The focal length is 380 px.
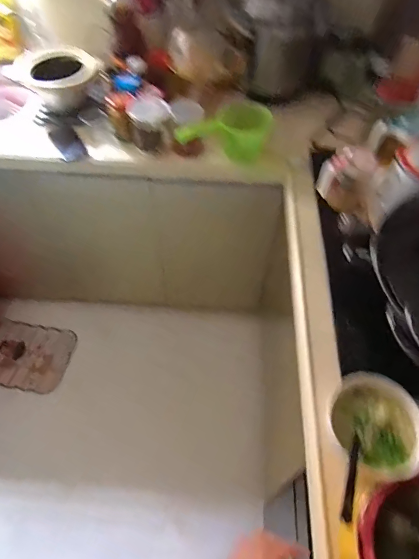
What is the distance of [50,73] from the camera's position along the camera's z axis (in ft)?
3.48

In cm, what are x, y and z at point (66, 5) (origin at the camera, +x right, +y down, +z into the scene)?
(-42.8, -82.1, 114.8)

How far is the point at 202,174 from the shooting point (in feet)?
3.82

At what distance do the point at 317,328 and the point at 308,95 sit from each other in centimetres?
76.2

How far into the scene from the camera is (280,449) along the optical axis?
114.6 centimetres

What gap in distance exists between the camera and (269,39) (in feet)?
3.33

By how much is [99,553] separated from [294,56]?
1.53m

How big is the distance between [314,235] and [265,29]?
58.1 centimetres

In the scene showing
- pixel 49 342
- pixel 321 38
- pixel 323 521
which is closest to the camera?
pixel 323 521

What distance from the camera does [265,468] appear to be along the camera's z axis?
114.5cm

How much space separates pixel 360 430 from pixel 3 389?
1.30 metres

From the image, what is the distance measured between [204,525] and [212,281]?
816 mm

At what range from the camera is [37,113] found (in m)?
1.12

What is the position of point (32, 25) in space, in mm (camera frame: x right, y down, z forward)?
(-532, -766, 1154)

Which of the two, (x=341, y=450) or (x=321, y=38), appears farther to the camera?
(x=321, y=38)

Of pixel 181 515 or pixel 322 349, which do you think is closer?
pixel 322 349

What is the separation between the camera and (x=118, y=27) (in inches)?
39.48

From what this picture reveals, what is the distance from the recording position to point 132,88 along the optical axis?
3.333 ft

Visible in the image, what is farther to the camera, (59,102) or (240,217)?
(240,217)

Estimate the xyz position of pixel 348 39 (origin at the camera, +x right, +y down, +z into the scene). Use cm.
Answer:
(40.1, -69.0, 110.3)

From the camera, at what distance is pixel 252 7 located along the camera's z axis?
107.7 cm

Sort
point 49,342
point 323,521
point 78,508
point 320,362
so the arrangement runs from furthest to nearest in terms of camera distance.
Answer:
point 49,342
point 78,508
point 320,362
point 323,521

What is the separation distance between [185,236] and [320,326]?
77.5cm
